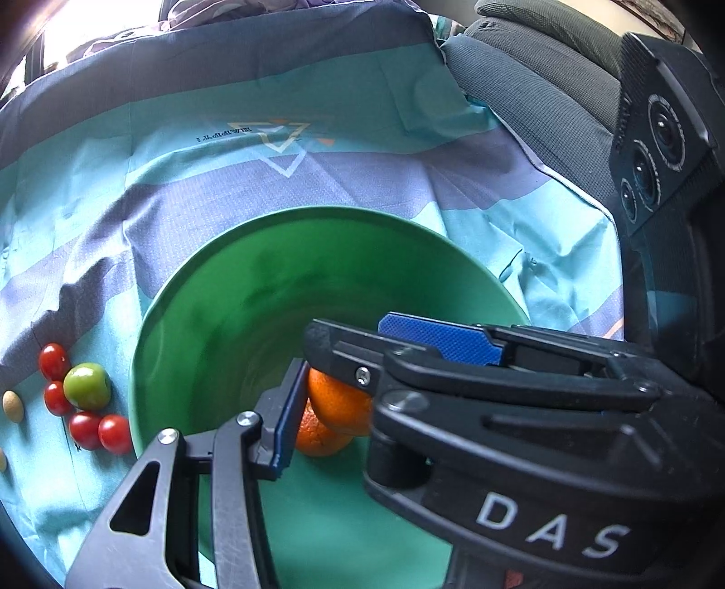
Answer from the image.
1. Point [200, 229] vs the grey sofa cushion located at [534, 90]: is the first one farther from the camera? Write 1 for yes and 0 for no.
0
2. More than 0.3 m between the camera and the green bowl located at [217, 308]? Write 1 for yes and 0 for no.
0
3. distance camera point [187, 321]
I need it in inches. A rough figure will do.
5 in
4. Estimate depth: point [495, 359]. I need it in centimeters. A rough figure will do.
10 cm
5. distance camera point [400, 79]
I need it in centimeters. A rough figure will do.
41 cm
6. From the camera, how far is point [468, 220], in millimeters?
367 mm
